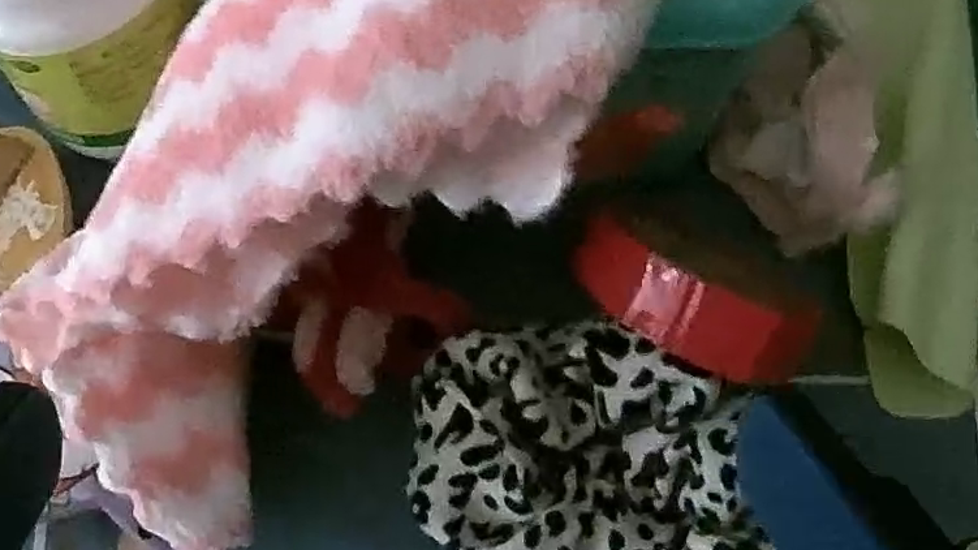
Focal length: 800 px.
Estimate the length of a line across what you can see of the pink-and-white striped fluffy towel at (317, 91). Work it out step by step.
Real span ≈ 5.8 cm
Edge pixels: (200, 15), (488, 203)
Apparent span = √((488 - 200)² + (203 - 15)²) = 344 px
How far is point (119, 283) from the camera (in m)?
0.129
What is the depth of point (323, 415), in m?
0.175
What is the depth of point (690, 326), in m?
0.141
